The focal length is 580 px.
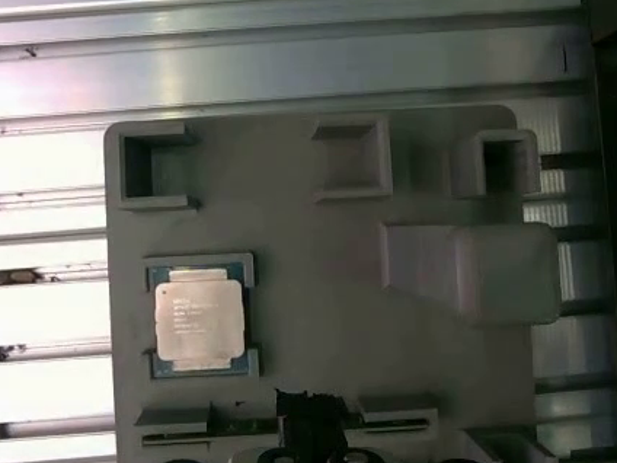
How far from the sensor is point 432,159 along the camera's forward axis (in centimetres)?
30.5

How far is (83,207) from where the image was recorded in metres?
0.30

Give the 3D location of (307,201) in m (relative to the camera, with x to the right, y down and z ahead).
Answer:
(-0.001, -0.016, 0.300)

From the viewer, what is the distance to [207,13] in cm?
30.2

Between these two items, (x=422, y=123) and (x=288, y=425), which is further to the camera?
(x=422, y=123)

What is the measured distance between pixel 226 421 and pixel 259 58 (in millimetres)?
190

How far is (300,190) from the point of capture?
0.981 feet

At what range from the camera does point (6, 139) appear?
0.29 m

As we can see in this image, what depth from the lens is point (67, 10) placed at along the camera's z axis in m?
0.30

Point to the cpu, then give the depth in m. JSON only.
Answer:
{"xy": [200, 321], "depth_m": 0.283}

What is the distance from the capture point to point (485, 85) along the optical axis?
0.31m

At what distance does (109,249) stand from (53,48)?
11.3cm

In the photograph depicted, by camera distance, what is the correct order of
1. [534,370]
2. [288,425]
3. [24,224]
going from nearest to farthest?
[288,425] < [24,224] < [534,370]

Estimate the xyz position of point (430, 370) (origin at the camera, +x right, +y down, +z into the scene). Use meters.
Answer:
(0.063, 0.072, 0.308)

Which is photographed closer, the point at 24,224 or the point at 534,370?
the point at 24,224

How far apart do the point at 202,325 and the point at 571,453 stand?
0.684ft

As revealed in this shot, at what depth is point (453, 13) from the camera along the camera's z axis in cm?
31.2

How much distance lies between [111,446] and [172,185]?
0.460ft
